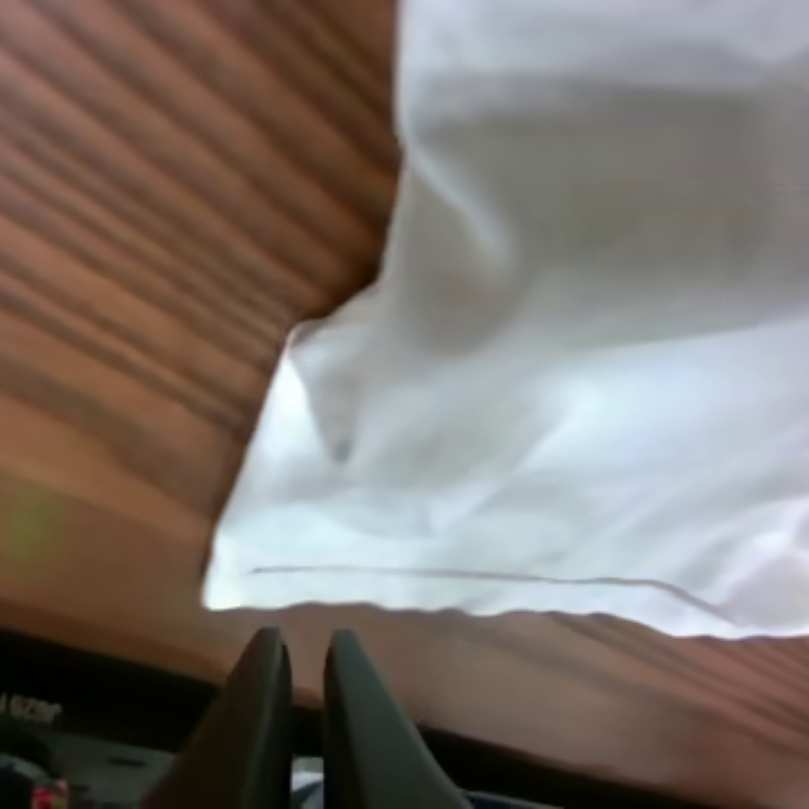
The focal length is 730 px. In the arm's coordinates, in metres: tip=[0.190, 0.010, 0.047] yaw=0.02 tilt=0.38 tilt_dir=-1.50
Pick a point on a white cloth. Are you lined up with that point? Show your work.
White cloth: at (655, 412)
Where the gripper would land: (301, 340)
Gap right in the picture ~ 0.075 m
Gap up in the picture ~ -0.022 m
Picture right, in the arm's axes = (cos(yaw), sin(yaw)) = (cos(0.02), sin(0.02)) = (1.000, 0.020)
Picture up, in the arm's axes = (-sin(yaw), cos(yaw)) = (-0.020, 1.000)
Move = gap right * picture right + gap up * picture up = 0.075 * (1.000, 0.020) + (-0.022) * (-0.020, 1.000) = (0.075, -0.020) m
New position = tip + move = (0.190, 0.010) + (0.075, -0.020) = (0.265, -0.010) m
Length of the move = sqrt(0.075**2 + (-0.020)**2) = 0.078 m
Lined up (within 0.02 m)? 0.078 >= 0.02, so no
